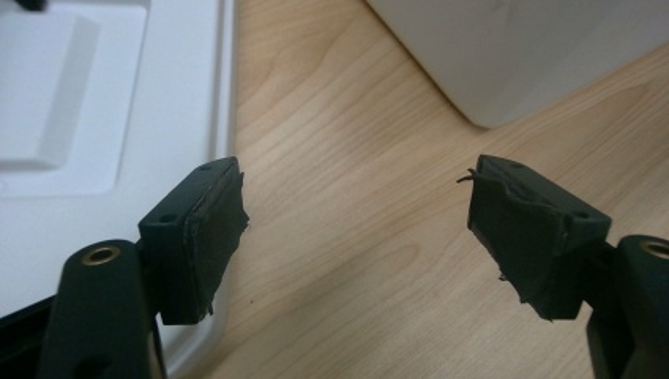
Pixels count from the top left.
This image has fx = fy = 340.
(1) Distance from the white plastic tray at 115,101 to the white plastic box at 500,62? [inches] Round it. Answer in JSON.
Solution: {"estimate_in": 7}
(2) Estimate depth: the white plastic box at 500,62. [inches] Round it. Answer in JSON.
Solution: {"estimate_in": 6}
